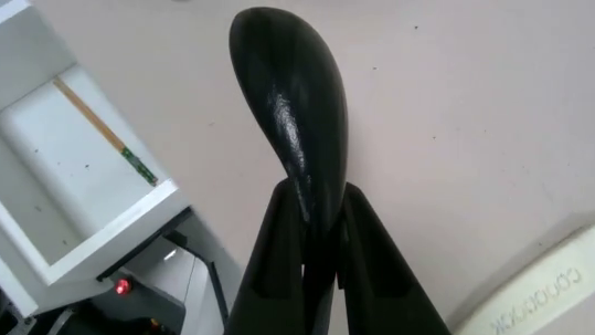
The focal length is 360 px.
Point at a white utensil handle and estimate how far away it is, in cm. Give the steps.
Position in the image: (554, 293)
Endpoints: (537, 258), (571, 309)
Apparent size = √((571 − 537)² + (309 − 258)²) = 61 px
Physical size ≈ 2.8 cm
Distance from the camera = focal length × physical size ÷ apparent size = 360 × 2.8 ÷ 61 = 16.5 cm
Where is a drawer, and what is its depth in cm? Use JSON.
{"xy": [63, 189], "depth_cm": 56.3}
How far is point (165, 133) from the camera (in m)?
0.169
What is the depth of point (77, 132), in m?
0.562
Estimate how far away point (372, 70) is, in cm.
18.6
